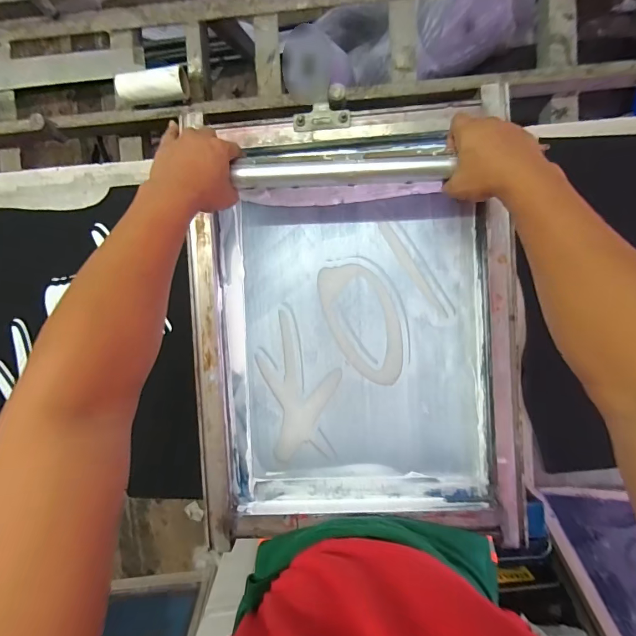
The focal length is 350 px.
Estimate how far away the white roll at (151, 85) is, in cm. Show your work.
Edge pixels: (114, 88), (188, 81)
Physical size ≈ 12.0 cm
Size in pixels = √((188 - 114)² + (88 - 81)²) = 74 px
Distance = focal length · physical size / size in pixels = 350 · 12.0 / 74 = 56.8 cm
